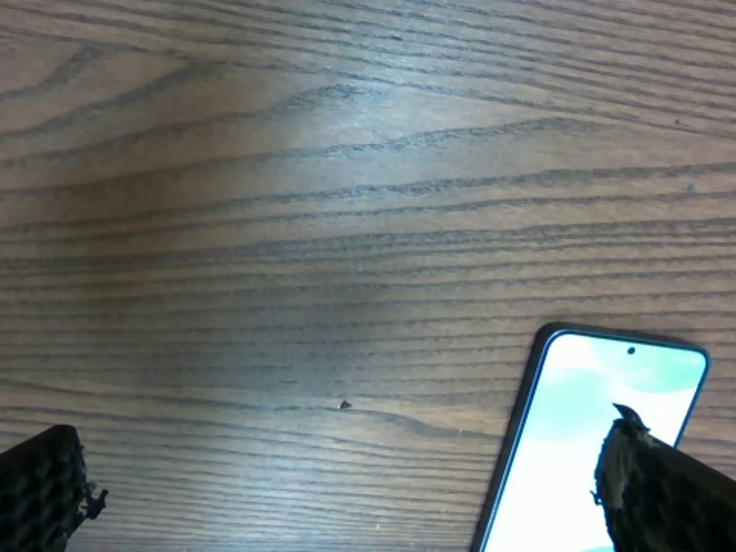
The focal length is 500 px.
pixel (607, 296) range from camera: 21.5 cm.
pixel (718, 350) range from camera: 23.3 cm.
Euclidean distance pixel (607, 296) to pixel (206, 347): 16.5 cm.
pixel (532, 169) depth: 19.4 cm.
depth diff pixel (696, 396) - pixel (206, 347): 3.9 cm.
estimated depth of pixel (189, 502): 20.7 cm.
